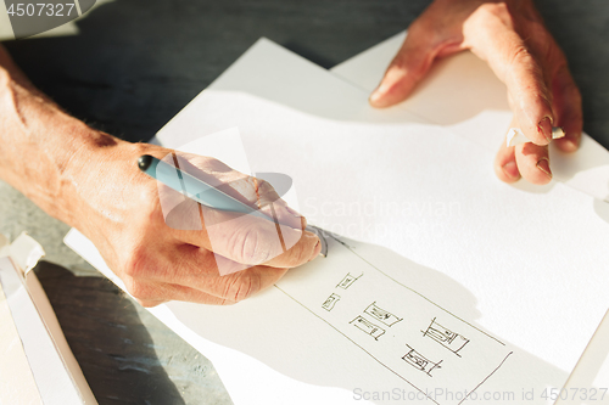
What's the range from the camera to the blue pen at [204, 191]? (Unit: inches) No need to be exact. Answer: approximately 13 inches
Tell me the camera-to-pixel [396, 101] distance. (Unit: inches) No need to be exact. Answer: approximately 19 inches
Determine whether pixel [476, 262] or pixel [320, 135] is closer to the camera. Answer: pixel [476, 262]
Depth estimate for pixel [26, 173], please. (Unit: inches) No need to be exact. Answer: approximately 18 inches
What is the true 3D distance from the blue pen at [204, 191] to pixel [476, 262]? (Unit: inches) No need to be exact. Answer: approximately 8 inches
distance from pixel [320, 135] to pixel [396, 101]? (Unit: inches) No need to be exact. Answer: approximately 3 inches
